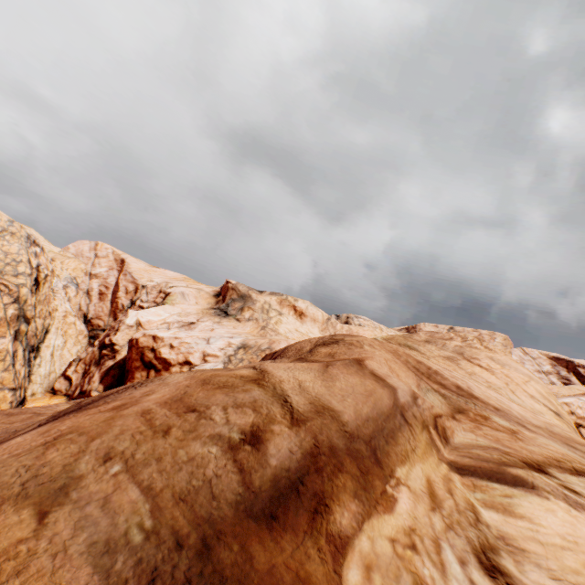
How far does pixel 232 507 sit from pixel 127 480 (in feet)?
3.11

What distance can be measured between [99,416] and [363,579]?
3113 mm

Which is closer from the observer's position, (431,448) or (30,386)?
(431,448)

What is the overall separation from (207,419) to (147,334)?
24585mm

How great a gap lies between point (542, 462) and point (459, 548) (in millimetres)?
2317

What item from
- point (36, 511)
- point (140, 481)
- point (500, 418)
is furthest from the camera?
point (500, 418)

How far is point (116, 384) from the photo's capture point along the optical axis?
1040 inches

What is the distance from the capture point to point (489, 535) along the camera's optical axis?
10.1 ft

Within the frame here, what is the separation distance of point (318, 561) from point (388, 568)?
63cm

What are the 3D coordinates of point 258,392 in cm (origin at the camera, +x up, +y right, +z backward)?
(-132, -45, -384)

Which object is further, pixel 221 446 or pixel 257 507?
pixel 221 446

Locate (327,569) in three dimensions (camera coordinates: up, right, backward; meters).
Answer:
(-2.13, 0.27, -2.25)

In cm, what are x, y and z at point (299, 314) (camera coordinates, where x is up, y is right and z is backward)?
(-300, 92, -3922)

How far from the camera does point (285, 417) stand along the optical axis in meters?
3.39

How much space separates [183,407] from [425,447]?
129 inches

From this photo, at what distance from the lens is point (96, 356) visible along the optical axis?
28578 millimetres

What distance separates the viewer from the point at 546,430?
5543mm

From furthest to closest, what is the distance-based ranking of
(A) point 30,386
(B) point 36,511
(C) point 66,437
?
(A) point 30,386 → (C) point 66,437 → (B) point 36,511

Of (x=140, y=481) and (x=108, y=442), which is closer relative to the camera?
(x=140, y=481)

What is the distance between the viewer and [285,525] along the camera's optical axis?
254 cm

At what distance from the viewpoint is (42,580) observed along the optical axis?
5.50 feet

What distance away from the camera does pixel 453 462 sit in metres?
4.18

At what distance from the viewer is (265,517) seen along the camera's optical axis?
257 centimetres
